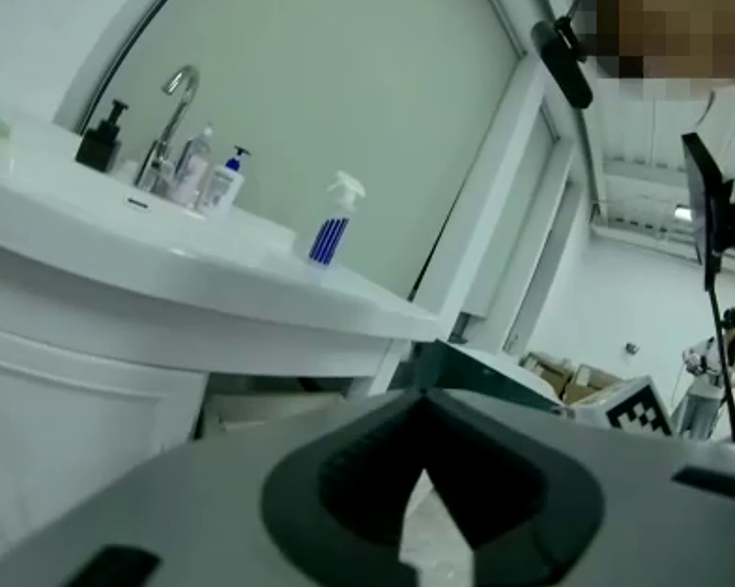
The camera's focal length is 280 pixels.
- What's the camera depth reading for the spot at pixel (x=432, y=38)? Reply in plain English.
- Estimated at 0.96 meters.
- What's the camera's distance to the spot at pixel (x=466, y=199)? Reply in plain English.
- Estimated at 1.45 meters.
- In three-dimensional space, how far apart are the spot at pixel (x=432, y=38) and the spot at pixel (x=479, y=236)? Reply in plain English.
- That's roughly 1.04 meters.
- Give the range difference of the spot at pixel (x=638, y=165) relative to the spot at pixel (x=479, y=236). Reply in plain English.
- Around 0.47 meters, I think.
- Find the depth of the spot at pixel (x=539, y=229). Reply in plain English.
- Maybe 2.02 meters.
